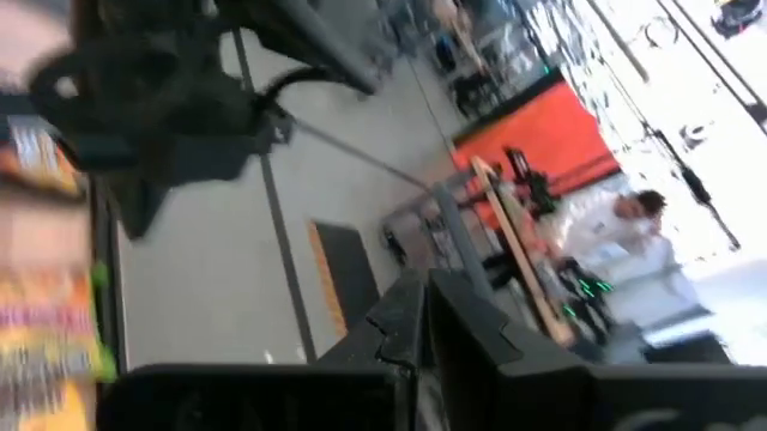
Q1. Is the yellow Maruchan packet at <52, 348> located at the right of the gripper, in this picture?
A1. No.

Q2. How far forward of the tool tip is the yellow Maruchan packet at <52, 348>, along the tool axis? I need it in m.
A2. 0.182

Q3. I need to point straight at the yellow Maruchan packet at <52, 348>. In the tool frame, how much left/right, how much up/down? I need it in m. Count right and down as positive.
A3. [-0.309, 0.174]

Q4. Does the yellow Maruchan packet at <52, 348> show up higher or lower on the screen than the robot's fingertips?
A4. Lower.

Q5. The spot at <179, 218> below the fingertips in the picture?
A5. No.

